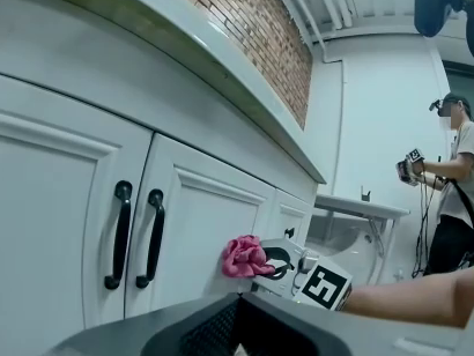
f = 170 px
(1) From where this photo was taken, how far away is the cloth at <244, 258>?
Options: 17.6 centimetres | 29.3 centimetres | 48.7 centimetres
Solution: 29.3 centimetres
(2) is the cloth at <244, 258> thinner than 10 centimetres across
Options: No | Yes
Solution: Yes
